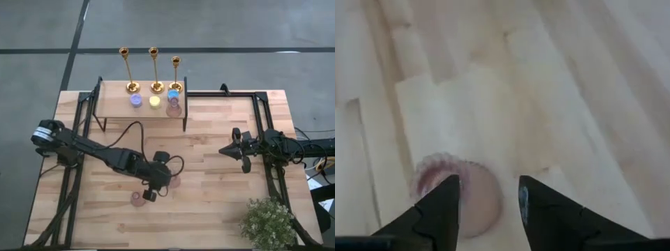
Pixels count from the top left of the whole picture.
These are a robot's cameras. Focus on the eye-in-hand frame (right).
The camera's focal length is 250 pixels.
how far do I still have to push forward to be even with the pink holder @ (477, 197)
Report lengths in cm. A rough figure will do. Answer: 10 cm
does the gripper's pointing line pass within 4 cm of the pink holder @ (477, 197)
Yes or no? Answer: no
